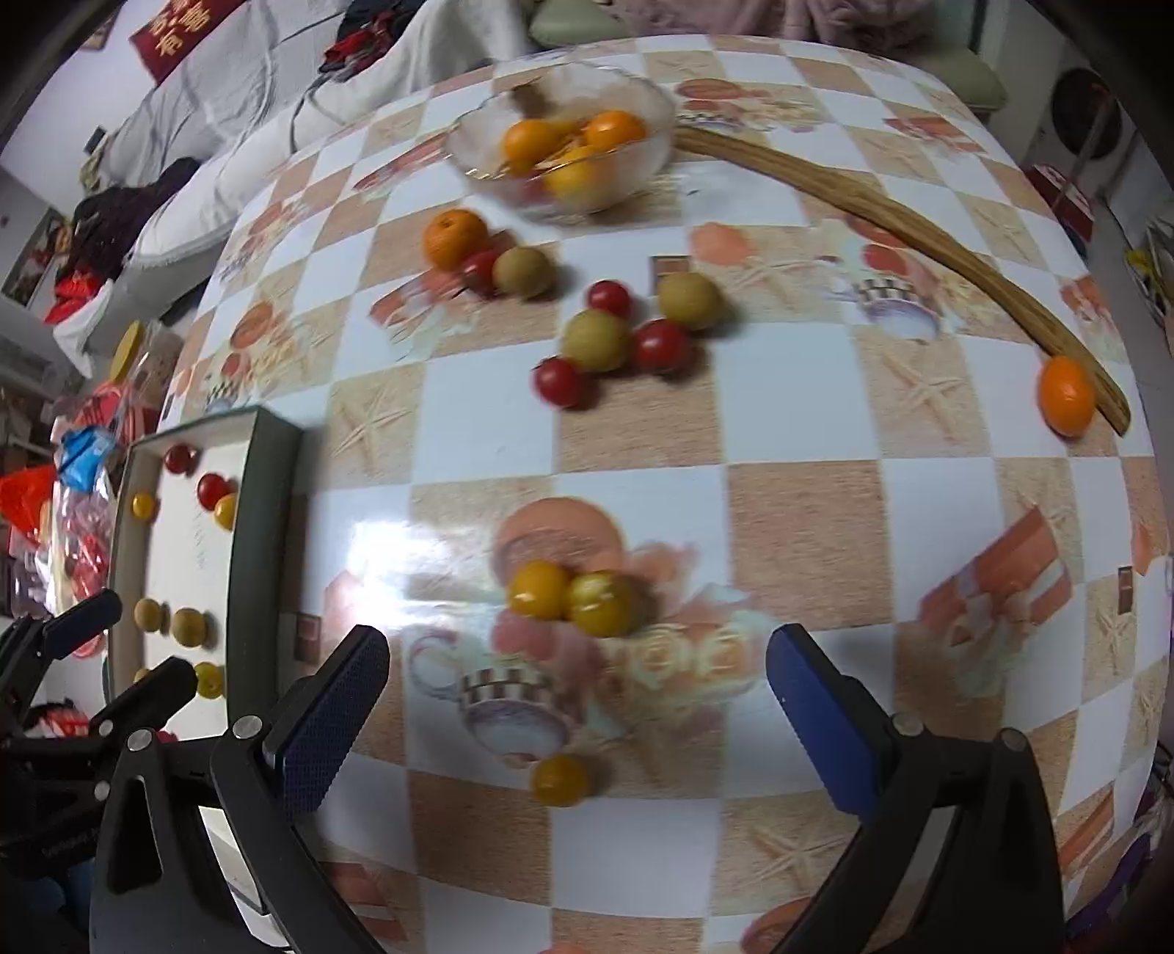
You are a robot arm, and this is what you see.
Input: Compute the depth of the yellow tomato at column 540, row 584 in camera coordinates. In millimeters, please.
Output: around 152 millimeters
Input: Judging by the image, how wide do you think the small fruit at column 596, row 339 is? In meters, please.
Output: around 0.027 meters
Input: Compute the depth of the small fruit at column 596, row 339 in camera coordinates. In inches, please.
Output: around 6.4 inches
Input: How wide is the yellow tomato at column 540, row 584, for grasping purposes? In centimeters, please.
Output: around 2.0 centimeters
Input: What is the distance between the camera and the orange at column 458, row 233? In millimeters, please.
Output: around 190 millimeters
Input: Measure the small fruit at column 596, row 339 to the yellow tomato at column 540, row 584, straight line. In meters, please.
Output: around 0.093 meters
